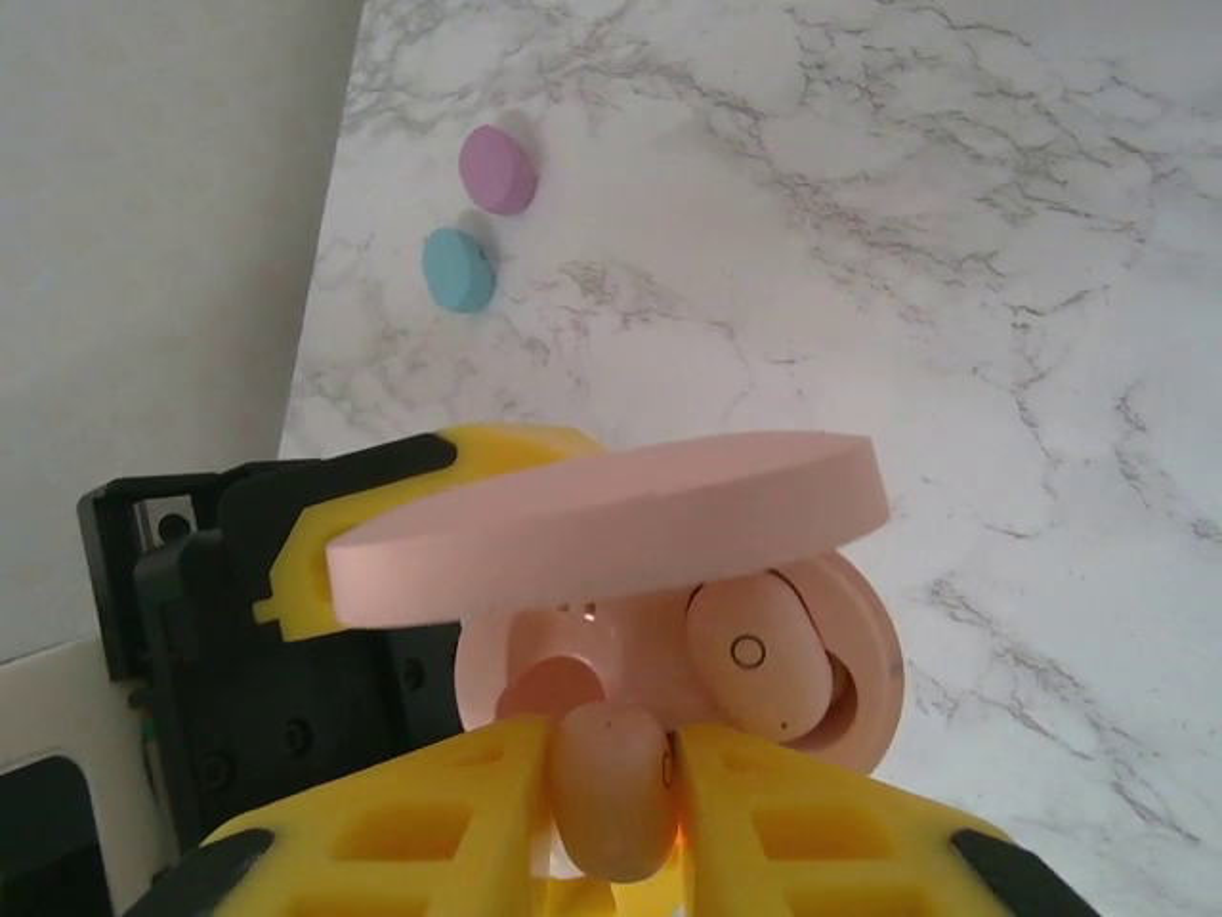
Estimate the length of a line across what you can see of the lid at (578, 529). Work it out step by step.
True size: about 5.5 cm
Endpoints: (328, 569), (881, 483)
Size in the image = sqrt((881 - 328)^2 + (569 - 483)^2) = 560 px
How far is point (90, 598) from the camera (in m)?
0.633
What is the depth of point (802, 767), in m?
0.076
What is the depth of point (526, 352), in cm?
48.3
